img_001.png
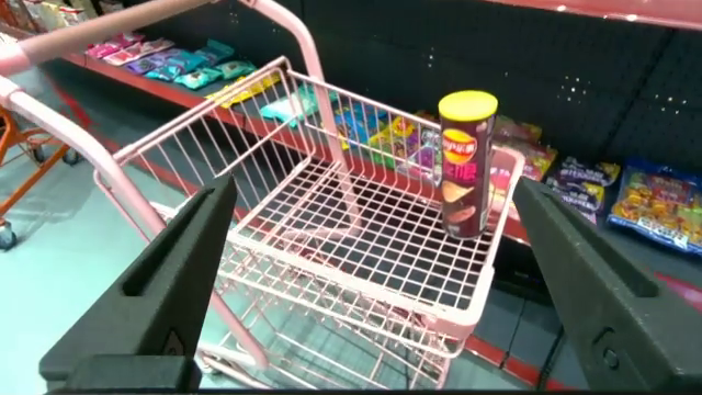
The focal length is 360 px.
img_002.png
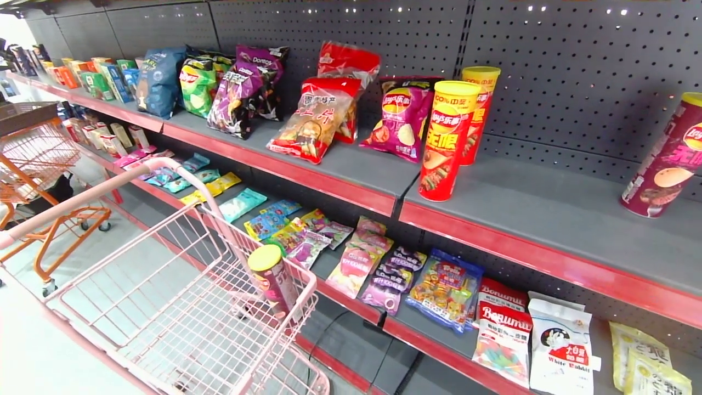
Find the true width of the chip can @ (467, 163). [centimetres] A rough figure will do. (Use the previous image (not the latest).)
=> 6
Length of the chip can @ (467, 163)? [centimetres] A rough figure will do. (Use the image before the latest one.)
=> 22
